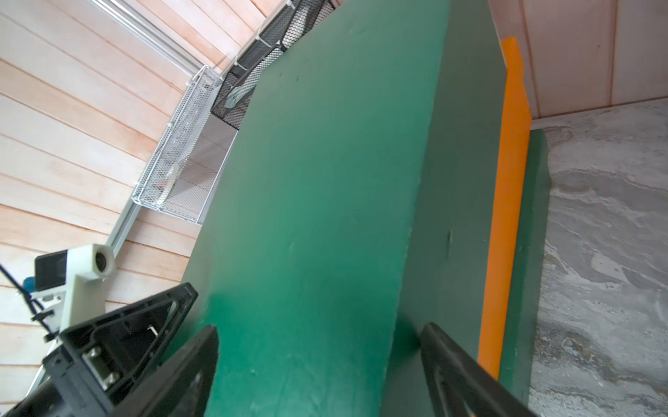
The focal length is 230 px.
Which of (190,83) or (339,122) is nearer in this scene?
(339,122)

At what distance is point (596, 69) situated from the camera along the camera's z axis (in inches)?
13.43

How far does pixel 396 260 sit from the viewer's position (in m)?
0.088

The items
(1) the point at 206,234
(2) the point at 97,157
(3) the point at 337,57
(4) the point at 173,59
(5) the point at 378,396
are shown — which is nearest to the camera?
(5) the point at 378,396

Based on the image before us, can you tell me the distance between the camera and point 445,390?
0.267ft

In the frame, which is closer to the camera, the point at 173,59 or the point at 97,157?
the point at 97,157

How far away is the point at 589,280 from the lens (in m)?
0.296

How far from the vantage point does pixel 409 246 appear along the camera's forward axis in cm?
8.7

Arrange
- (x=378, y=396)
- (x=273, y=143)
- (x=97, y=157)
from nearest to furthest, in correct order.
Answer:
(x=378, y=396) < (x=273, y=143) < (x=97, y=157)

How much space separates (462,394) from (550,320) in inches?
14.20

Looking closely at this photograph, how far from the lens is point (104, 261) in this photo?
0.213 m

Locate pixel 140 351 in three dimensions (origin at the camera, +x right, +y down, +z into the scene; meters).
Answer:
(-0.139, 0.104, 0.179)

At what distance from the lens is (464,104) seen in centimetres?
12.7

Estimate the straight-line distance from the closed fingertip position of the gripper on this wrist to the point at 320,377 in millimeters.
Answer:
17

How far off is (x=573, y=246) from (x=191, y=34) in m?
0.800

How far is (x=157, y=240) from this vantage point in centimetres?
61.4

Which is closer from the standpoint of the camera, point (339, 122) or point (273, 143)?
point (339, 122)

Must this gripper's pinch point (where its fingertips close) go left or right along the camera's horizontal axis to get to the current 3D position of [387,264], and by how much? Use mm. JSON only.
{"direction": "right", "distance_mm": 25}

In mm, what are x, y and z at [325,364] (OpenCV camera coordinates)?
(1, 62, 98)

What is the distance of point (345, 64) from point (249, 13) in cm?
43.3

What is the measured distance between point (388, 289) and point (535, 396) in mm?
370

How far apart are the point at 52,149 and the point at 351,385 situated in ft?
2.324

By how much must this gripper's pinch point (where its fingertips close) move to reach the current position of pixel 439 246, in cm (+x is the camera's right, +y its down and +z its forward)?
(5.2, -3.4, 0.9)

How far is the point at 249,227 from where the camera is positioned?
0.179 meters

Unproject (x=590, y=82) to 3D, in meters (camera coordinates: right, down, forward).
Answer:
(0.410, -0.175, 0.356)

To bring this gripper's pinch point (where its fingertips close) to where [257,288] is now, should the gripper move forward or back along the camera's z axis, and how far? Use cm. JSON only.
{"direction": "forward", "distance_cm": 5.1}

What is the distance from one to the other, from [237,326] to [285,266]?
0.054 m
